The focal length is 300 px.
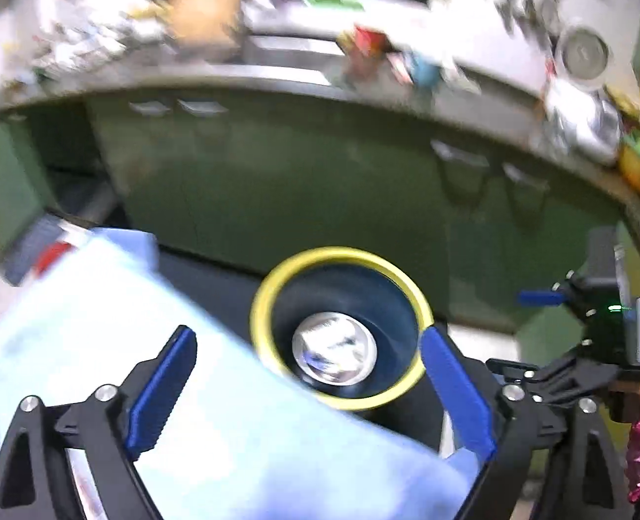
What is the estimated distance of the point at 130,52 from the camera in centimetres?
94.5

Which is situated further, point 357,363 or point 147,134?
point 147,134

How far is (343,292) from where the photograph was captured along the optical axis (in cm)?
50.6

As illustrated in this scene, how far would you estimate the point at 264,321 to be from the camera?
1.217 feet

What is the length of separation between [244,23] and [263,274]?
3.135 ft

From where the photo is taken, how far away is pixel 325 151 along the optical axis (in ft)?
2.263

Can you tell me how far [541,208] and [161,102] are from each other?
1.055 meters

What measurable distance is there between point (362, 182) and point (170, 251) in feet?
3.087

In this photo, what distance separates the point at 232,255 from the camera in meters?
1.116

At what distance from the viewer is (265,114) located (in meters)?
0.643

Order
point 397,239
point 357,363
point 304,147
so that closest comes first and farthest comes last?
point 357,363, point 304,147, point 397,239

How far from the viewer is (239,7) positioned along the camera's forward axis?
0.748 m

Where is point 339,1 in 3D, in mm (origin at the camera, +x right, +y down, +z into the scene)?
(87, -956, 823)

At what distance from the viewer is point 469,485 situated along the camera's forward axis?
0.219m

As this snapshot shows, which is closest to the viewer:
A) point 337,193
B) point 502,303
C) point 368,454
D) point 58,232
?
point 368,454

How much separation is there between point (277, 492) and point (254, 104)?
0.712 meters

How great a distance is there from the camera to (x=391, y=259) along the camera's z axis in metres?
0.927

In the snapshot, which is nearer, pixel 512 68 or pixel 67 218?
pixel 512 68

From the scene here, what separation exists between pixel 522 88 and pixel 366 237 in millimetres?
905

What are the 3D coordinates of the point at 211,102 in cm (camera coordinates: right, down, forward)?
(-26.1, -38.5, 63.8)

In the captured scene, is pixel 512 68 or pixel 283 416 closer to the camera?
pixel 283 416

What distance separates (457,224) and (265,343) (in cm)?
62.7

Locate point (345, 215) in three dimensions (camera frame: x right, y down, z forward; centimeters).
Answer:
(7.1, -12.2, 83.4)
